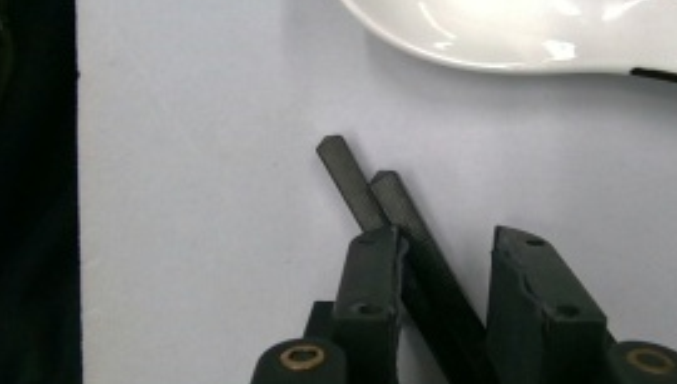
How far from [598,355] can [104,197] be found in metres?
0.101

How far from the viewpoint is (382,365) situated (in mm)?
67

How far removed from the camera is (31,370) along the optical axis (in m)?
0.188

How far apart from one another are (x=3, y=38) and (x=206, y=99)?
4.43 inches

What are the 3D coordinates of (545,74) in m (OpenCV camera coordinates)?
(0.040, -0.023, 0.104)

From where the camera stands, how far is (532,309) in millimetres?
69

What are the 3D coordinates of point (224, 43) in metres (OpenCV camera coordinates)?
(-0.024, -0.032, 0.123)

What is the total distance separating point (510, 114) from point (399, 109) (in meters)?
0.023

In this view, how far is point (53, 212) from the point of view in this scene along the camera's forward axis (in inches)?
7.58

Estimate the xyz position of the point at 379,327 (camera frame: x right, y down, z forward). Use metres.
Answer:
(0.005, 0.017, 0.067)

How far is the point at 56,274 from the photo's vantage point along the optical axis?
19.1 cm

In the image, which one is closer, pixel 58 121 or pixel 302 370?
pixel 302 370

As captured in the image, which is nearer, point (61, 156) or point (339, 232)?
point (339, 232)

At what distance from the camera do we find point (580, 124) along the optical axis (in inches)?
4.37

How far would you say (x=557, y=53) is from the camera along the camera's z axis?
0.335 feet

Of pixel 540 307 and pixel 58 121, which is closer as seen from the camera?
pixel 540 307

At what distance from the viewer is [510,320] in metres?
0.077

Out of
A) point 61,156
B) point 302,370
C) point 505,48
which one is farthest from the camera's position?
point 61,156

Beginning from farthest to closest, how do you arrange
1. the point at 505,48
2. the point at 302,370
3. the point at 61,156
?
1. the point at 61,156
2. the point at 505,48
3. the point at 302,370

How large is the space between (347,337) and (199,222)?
0.194 ft

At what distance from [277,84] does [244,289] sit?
0.044m

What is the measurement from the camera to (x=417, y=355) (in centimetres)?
10.8

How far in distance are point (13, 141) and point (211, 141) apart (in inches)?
4.26
